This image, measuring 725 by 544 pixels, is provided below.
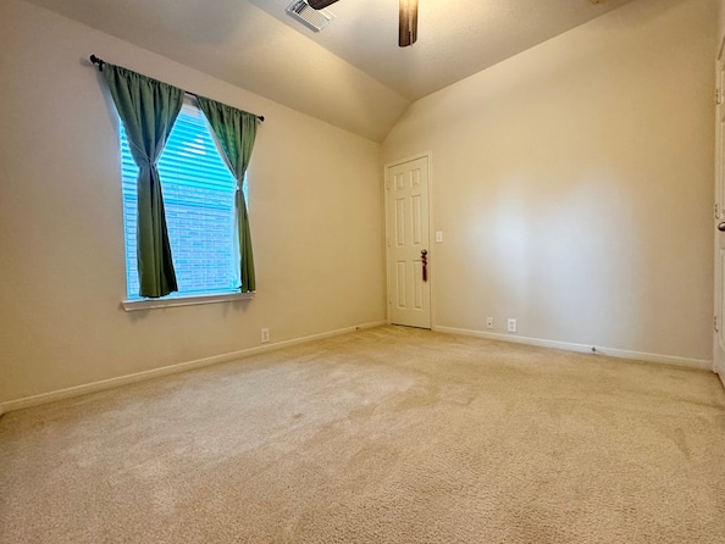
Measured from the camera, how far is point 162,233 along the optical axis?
253 cm

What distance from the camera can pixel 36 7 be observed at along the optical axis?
7.02 feet

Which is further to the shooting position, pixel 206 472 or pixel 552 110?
pixel 552 110

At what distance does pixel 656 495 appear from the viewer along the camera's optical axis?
1068 millimetres

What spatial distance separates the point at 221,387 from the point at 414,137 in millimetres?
3439

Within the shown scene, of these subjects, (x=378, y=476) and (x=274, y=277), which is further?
(x=274, y=277)

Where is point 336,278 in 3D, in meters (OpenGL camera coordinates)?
(-0.31, -0.08, -3.89)

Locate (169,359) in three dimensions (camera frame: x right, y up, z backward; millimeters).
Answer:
(-1539, -698, -2635)

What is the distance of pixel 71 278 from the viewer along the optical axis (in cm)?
224

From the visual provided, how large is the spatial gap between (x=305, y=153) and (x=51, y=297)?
8.08 feet

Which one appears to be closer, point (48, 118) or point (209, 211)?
point (48, 118)

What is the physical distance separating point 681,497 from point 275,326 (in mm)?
3006

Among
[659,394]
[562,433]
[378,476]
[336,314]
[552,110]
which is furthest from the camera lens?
[336,314]

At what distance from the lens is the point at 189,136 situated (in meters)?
2.80

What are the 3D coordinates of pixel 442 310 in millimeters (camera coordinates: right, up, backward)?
(957, -460, -3827)

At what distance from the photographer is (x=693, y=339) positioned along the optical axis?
7.50ft

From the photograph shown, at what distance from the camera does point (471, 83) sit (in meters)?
3.45

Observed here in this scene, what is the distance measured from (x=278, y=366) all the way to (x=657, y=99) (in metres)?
3.61

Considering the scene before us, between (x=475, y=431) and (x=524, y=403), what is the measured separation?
0.48 metres

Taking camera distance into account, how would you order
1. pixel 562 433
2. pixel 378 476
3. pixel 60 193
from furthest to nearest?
pixel 60 193 → pixel 562 433 → pixel 378 476

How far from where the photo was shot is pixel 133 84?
95.4 inches

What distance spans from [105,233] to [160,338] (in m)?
0.86

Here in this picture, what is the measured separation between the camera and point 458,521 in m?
1.00
